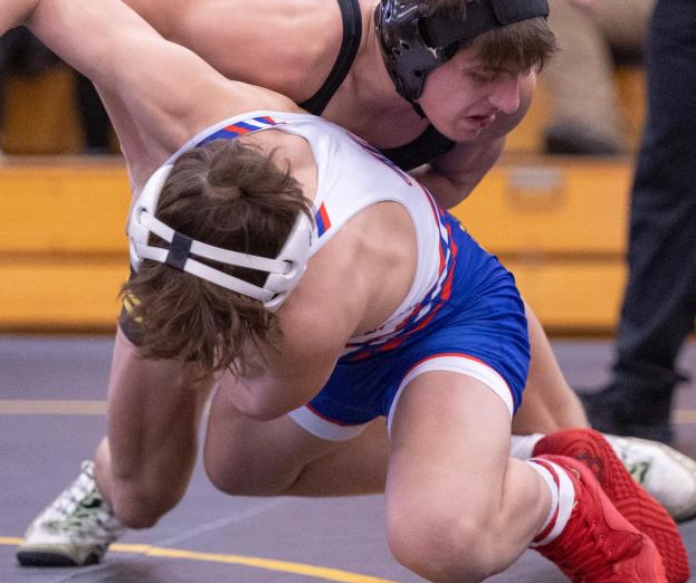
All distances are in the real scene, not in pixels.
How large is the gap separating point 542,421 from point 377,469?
11.6 inches

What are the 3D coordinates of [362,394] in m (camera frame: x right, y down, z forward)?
(0.02, 0.14, 4.90)

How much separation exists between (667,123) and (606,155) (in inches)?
168

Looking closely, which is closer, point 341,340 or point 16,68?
point 341,340

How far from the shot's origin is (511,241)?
36.8 feet

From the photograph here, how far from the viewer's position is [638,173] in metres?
7.18

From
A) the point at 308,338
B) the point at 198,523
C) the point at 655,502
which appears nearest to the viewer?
the point at 308,338

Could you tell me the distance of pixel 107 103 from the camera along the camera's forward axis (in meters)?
4.80

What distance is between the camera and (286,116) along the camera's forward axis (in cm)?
458

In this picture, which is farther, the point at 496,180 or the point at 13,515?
the point at 496,180

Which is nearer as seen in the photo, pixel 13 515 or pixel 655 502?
pixel 655 502

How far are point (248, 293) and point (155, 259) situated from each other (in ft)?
0.36

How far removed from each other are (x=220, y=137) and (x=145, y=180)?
0.47 m

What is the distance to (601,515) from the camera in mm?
4707

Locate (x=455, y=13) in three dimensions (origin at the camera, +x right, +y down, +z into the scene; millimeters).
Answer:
(129, -333, 4416)

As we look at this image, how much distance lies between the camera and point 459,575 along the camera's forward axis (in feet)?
14.7

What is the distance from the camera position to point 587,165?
1114 cm

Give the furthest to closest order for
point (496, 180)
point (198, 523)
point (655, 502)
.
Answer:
point (496, 180), point (198, 523), point (655, 502)

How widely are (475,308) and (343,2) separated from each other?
45 centimetres

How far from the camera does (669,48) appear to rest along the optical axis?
703 centimetres

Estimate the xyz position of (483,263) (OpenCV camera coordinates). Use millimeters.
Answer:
(185, -39, 5053)

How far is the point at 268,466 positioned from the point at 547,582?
42 cm

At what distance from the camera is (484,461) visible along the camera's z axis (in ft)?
14.8
